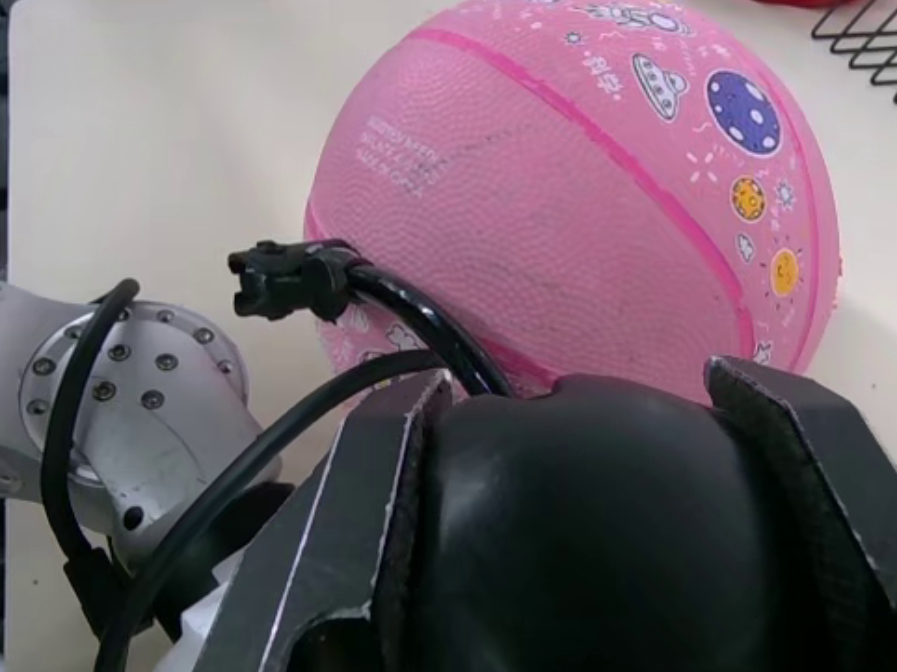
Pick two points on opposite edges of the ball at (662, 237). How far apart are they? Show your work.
Physical size ~ 15.8 cm
Edge pixels: (393, 47), (815, 346)
Apparent size = sqrt((815 - 393)**2 + (346 - 47)**2) = 517 px
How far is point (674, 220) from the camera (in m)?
0.18
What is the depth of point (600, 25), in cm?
19.6
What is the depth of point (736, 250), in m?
0.19
